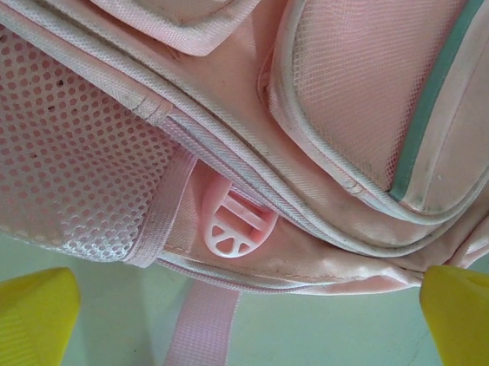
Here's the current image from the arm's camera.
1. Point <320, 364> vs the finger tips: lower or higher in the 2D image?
lower
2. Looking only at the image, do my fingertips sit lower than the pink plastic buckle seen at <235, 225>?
yes
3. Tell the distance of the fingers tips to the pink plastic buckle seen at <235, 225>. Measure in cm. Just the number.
4.1
